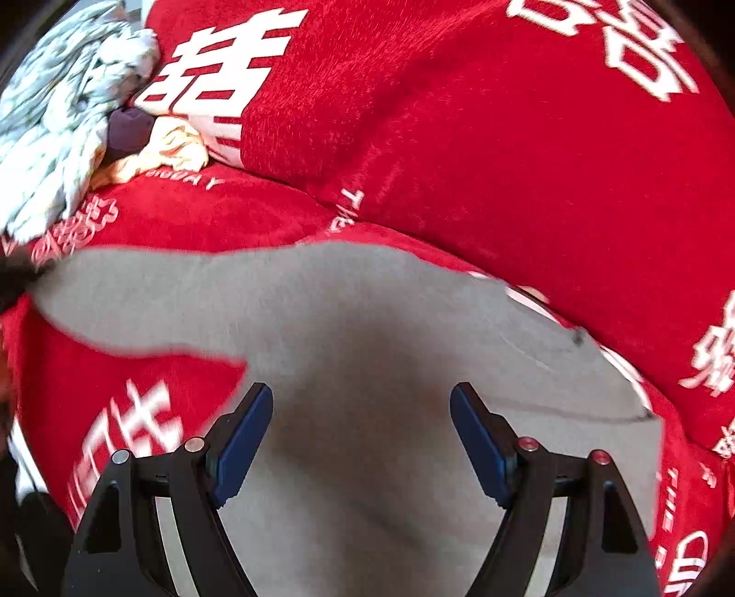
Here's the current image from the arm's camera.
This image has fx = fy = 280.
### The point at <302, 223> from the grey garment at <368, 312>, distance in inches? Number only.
7

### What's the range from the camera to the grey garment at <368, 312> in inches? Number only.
9

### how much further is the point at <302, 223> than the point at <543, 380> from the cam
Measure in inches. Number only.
5

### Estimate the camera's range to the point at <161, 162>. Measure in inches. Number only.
14

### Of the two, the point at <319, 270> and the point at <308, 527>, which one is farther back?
point at <319, 270>

